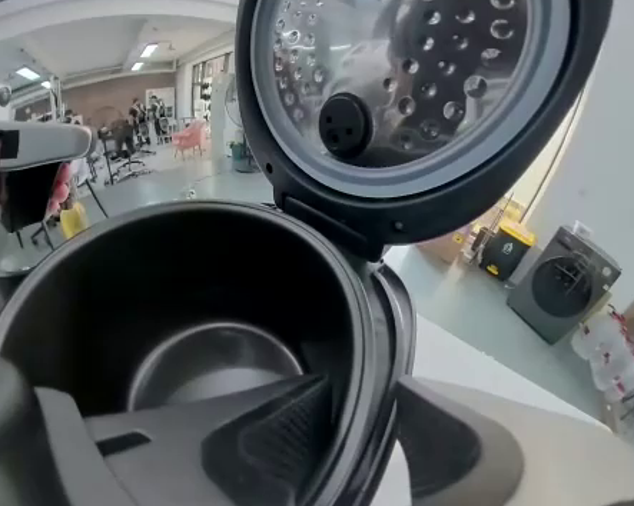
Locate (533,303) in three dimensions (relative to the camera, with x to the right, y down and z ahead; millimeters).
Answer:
(1736, 393, 1167)

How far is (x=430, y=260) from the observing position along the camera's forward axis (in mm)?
1855

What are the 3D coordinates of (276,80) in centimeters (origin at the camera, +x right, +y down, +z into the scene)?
(-3.5, -12.8, 14.2)

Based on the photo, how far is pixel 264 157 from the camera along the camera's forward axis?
15.9 cm

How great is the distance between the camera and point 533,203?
1.565 m

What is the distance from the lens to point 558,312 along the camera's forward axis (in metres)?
0.964

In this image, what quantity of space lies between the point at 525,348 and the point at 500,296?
567 mm

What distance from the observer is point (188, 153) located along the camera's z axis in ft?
14.017

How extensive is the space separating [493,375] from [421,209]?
367 mm

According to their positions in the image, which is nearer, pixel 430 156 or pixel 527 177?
pixel 430 156

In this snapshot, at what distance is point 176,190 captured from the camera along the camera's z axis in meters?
2.680

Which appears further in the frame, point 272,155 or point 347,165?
point 272,155

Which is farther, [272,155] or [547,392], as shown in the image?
[547,392]

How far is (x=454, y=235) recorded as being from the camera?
1716 mm

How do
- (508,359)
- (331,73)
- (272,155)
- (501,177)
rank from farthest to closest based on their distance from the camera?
1. (508,359)
2. (272,155)
3. (331,73)
4. (501,177)

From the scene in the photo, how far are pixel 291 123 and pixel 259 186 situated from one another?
115.04 inches

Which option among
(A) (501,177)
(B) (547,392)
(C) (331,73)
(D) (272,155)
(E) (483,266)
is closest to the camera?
(A) (501,177)

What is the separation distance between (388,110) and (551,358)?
7.024 feet

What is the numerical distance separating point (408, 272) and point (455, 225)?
1745 mm

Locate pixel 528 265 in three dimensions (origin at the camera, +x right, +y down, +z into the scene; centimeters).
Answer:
(204.1, 7.8, 146.5)

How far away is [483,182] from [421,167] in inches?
1.31

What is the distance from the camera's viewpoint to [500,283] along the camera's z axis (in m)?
1.632

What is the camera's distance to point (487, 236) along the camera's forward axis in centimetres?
169.1
